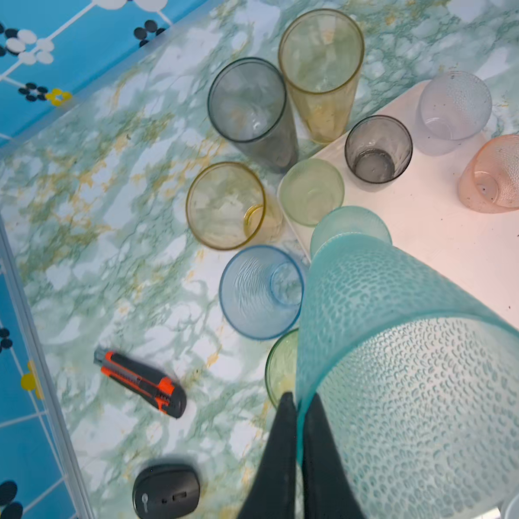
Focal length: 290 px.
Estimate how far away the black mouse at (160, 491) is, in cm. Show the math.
Physical span ≈ 8.9 cm
Edges: (132, 491), (200, 491)
Span in the image = 200 - 132 = 68 px
Depth = focal length × physical span / span in the image = 290 × 8.9 / 68 = 38.0 cm
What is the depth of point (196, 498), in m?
0.392
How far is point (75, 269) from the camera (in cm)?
47.0
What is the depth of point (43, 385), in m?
0.484
